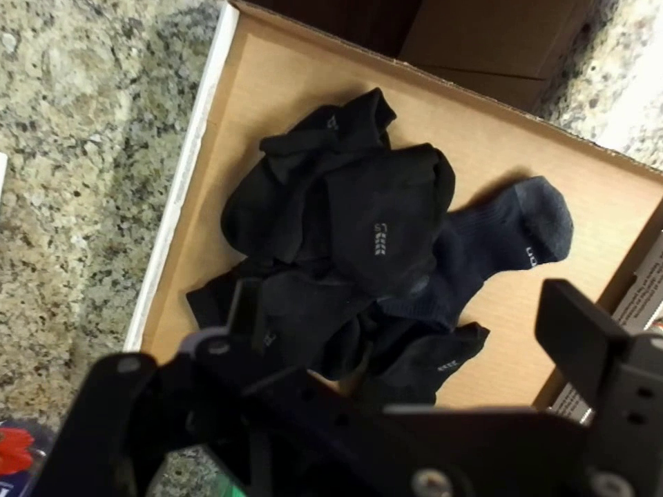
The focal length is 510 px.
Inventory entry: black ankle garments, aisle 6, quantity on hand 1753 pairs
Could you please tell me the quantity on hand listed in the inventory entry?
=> 1753 pairs
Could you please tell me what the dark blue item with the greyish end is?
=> It is a sock.
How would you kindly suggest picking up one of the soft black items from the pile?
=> Pinch a loose fold gently.
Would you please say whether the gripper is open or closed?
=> The gripper is open.
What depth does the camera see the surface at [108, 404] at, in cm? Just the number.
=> 9.3
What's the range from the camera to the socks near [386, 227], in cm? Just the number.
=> 38.0
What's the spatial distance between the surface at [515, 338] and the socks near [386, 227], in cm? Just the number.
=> 19.1
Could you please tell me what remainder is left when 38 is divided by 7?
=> The remainder is 3.
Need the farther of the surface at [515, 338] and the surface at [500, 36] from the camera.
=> surface at [500, 36]
